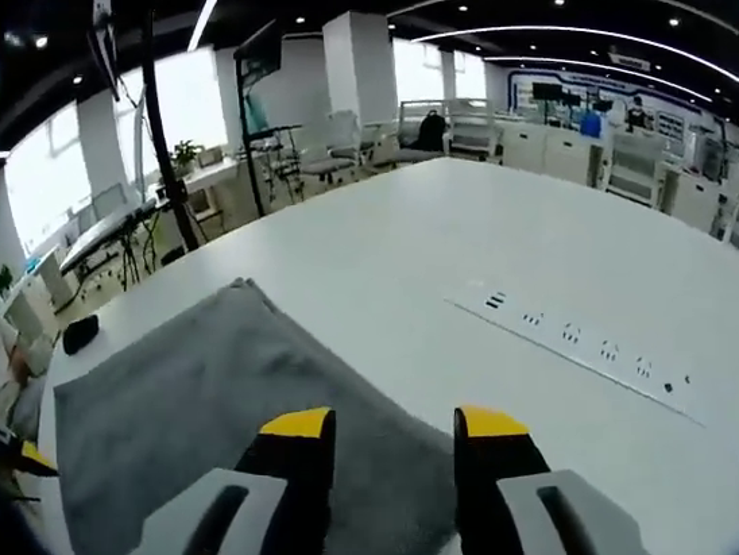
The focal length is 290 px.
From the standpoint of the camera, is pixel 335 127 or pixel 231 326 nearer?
pixel 231 326

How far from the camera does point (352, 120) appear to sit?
288.6 cm

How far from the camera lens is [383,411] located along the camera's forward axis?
0.602 ft

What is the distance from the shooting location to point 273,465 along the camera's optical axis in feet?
0.21

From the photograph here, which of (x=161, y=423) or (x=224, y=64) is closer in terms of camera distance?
(x=161, y=423)

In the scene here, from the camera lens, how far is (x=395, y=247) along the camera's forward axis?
0.38 metres

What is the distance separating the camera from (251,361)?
23.8 cm

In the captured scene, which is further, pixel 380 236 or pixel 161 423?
pixel 380 236

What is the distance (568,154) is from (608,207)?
1.87m

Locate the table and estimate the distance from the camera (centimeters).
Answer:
(479, 238), 37.4 centimeters

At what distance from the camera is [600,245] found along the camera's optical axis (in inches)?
12.66

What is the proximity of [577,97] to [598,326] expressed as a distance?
588.9cm

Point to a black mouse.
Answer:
(81, 332)

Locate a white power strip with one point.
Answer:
[573,351]

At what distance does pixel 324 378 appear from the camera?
0.701 ft

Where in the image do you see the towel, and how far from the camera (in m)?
(194,393), 0.208 m

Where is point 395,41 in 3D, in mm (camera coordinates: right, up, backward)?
(403, 4318, -3880)

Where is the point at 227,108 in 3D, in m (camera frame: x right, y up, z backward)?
(-2.248, 2.619, -3.483)

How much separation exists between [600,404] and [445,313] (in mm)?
164

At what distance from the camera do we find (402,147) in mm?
2568

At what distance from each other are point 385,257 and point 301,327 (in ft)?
0.48
